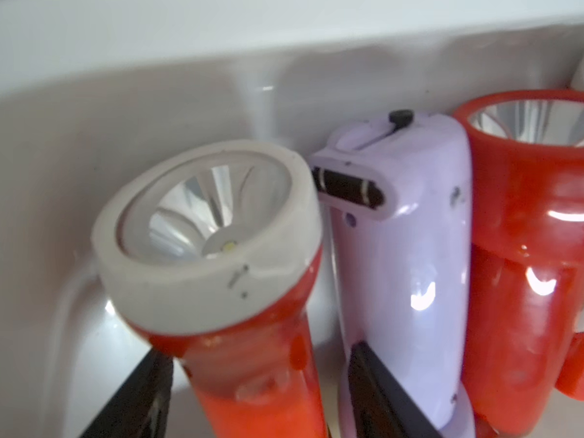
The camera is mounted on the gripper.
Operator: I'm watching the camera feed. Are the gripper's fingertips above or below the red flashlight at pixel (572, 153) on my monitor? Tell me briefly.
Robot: The gripper's fingertips appear below the red flashlight at pixel (572, 153) in the 2D image.
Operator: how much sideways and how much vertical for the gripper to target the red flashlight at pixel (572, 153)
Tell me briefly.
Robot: Approximately 71 mm right and 59 mm up.
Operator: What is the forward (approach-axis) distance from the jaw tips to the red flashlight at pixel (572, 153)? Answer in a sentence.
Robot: The red flashlight at pixel (572, 153) is 6 mm ahead.
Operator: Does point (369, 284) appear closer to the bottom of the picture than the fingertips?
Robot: No.
